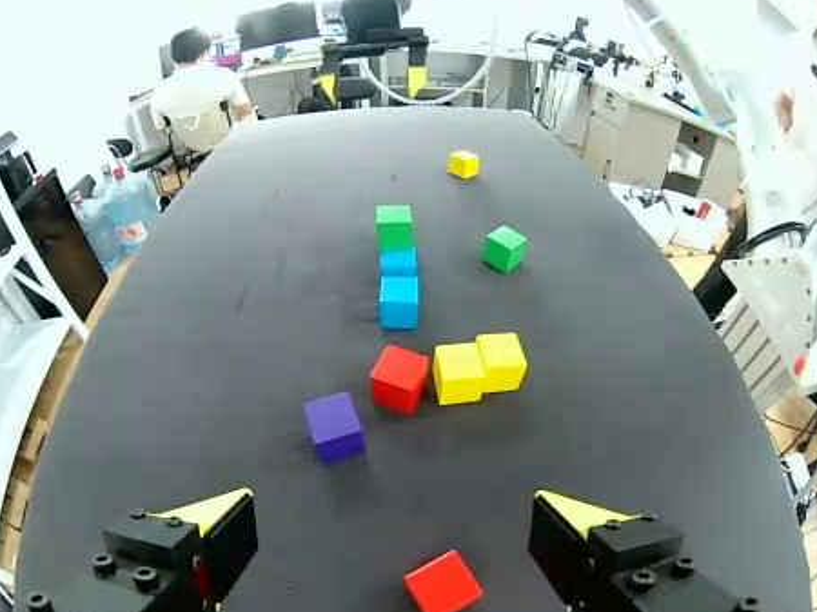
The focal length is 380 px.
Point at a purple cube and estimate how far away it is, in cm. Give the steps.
Position in the image: (331, 416)
Edge pixels: (326, 396), (343, 456)
Apparent size = √((343 − 326)² + (456 − 396)²) = 62 px
Physical size ≈ 3.9 cm
Depth = focal length × physical size ÷ apparent size = 380 × 3.9 ÷ 62 = 23.9 cm
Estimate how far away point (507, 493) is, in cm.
22.5
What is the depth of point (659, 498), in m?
0.210
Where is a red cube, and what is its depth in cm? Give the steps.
Position in the image: (400, 371)
Edge pixels: (389, 406), (407, 351)
Apparent size = √((407 − 389)² + (406 − 351)²) = 58 px
Physical size ≈ 3.9 cm
Depth = focal length × physical size ÷ apparent size = 380 × 3.9 ÷ 58 = 25.6 cm
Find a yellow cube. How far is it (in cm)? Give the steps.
Position in the image: (456, 362)
Edge pixels: (455, 344), (461, 401)
Apparent size = √((461 − 455)² + (401 − 344)²) = 57 px
Physical size ≈ 4.0 cm
Depth = focal length × physical size ÷ apparent size = 380 × 4.0 ÷ 57 = 26.7 cm
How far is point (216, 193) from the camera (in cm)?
49.4
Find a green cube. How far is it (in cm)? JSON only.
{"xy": [505, 247], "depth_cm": 33.6}
